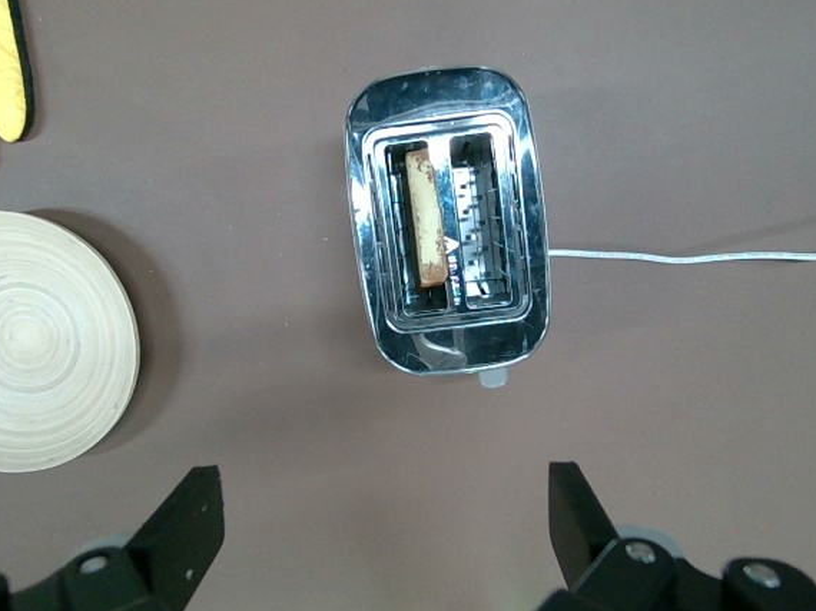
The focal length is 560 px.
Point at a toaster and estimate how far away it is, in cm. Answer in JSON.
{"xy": [518, 228], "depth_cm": 45.4}
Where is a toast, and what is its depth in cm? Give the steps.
Location: (425, 212)
Edges: (418, 150), (435, 285)
Size in the image = √((435 - 418)² + (285 - 150)²) = 136 px
Actual size ≈ 11.2 cm
Distance from the camera = focal length × actual size / size in the image = 560 × 11.2 / 136 = 46.1 cm
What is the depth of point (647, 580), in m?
0.097
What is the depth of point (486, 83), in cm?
43.6
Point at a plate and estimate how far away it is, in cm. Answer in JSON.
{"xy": [32, 342], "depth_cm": 64.3}
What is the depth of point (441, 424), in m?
0.656
